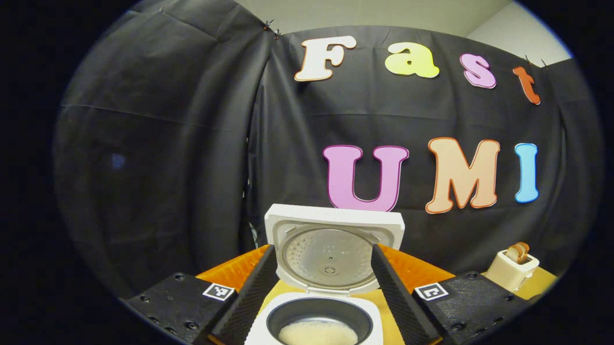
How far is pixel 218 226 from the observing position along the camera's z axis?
0.562m

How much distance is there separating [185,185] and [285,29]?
106.7cm

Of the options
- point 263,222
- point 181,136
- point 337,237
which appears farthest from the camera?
point 263,222

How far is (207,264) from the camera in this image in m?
0.512

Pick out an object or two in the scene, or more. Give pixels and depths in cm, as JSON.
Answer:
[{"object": "open cooker", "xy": [326, 278], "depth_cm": 30.1}]

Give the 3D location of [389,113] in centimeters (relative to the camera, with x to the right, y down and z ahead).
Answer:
(28.8, -23.6, 57.7)

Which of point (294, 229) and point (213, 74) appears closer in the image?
point (294, 229)

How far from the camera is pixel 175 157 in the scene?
1.422 feet

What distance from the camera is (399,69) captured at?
56.1cm

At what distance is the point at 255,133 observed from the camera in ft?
2.196

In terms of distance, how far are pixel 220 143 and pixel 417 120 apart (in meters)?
0.678

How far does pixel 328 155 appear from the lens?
665mm

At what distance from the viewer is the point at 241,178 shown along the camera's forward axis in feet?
2.092

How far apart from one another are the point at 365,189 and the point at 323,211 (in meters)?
0.379

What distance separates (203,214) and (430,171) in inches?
29.85

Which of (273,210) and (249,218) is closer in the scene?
(273,210)

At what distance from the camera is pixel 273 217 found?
0.913ft

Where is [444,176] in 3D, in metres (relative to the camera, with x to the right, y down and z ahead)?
(0.452, 0.022, 0.495)
